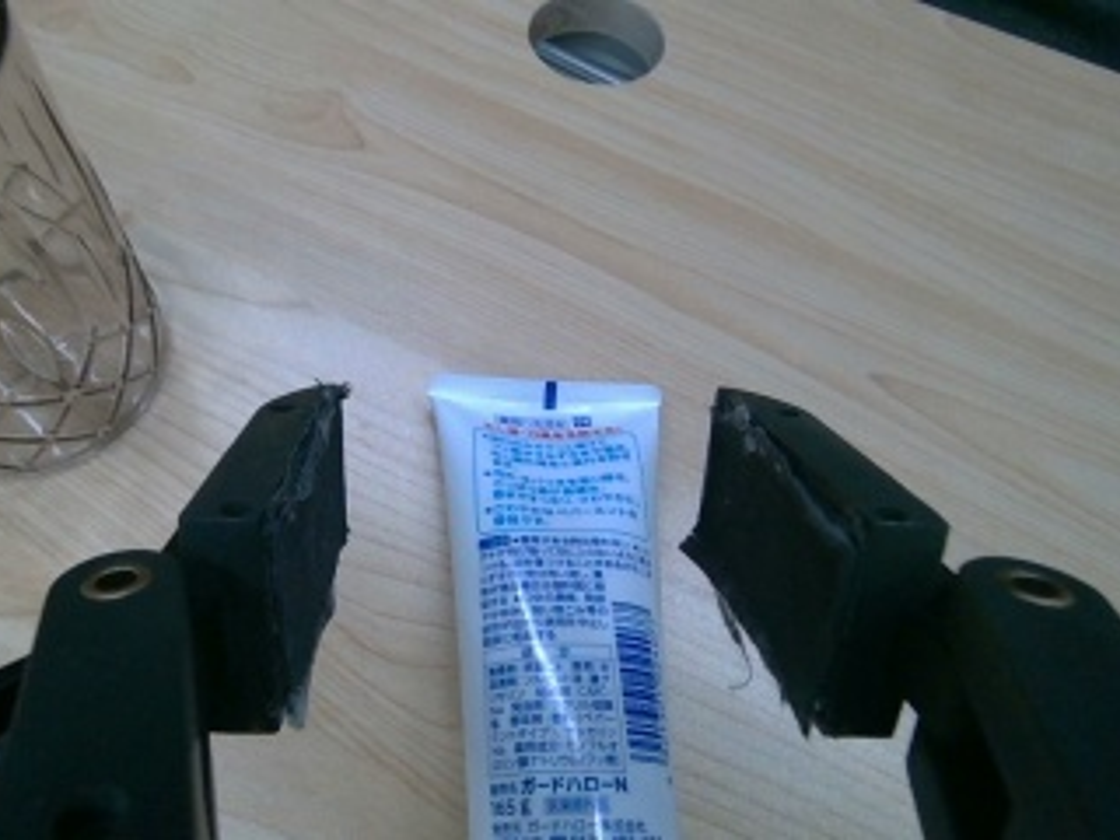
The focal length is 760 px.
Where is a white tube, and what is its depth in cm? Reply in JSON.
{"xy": [568, 593], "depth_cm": 15.9}
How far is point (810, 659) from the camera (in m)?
0.08
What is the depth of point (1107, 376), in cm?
22.2
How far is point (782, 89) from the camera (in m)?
0.27
